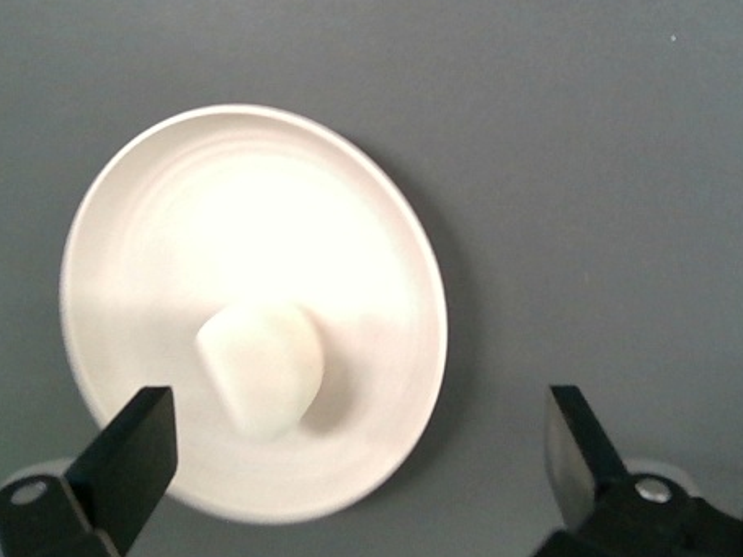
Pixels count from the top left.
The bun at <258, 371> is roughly 5.2 centimetres across.
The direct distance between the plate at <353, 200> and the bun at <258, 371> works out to 9.0 centimetres.
